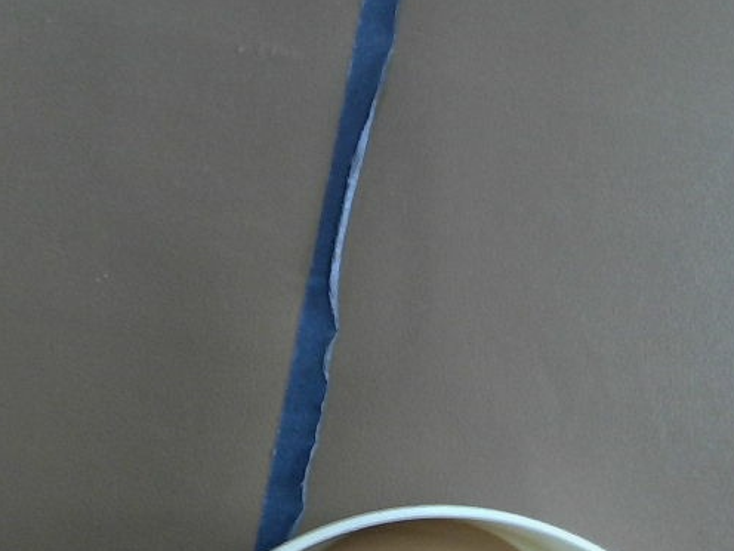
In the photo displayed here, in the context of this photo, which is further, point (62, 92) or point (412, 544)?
point (62, 92)

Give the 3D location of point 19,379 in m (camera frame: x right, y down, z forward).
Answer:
(-0.085, 0.026, 0.169)

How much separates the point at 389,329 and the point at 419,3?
8.5 centimetres

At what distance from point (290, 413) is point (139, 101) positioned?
0.088m

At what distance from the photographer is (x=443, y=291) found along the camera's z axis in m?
0.174

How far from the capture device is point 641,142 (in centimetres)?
17.9

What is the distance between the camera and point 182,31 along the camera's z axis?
0.589ft

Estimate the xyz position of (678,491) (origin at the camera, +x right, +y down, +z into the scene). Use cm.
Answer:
(7.8, 5.4, 17.0)

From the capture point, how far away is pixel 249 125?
6.98 inches

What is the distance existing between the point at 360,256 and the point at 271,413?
45mm

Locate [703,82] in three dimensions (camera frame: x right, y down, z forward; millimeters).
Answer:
(88, -51, 181)

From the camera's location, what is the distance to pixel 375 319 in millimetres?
173

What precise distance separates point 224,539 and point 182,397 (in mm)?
36

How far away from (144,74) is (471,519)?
134mm

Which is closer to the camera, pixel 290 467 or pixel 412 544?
pixel 412 544

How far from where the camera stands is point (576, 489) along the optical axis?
0.169 m

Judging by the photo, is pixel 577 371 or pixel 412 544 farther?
pixel 577 371

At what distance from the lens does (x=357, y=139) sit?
17.8cm

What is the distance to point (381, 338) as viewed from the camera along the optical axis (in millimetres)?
172

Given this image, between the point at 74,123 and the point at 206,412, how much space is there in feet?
0.263

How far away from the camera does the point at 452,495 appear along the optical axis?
0.168 metres
